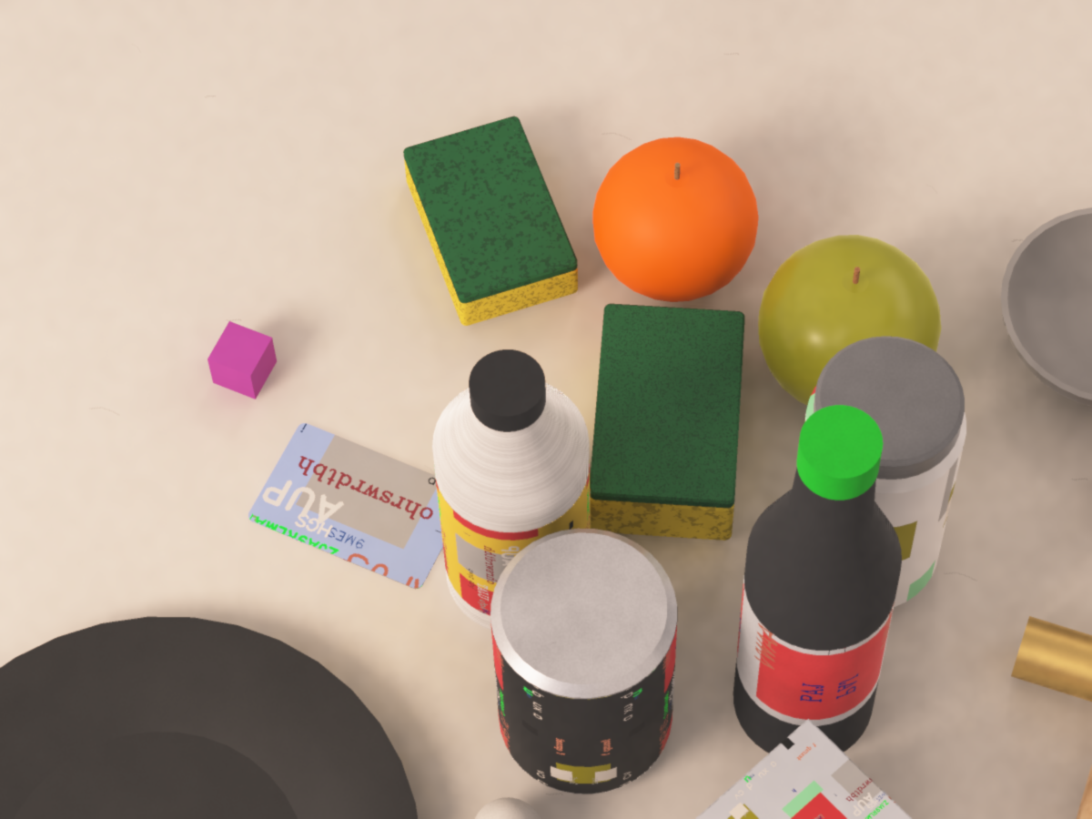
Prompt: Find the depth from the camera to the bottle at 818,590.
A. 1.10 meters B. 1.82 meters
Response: A.

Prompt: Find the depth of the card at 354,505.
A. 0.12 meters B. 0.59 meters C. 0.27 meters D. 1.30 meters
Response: D.

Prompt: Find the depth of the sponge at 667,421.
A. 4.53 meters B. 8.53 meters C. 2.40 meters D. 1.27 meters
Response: D.

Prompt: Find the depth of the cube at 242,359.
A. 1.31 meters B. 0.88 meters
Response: A.

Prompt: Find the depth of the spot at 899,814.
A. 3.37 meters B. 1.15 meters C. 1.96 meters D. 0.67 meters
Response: B.

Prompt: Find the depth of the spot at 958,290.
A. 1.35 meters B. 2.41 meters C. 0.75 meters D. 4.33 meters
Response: A.

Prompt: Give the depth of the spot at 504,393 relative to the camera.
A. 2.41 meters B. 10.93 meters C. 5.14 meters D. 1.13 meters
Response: D.

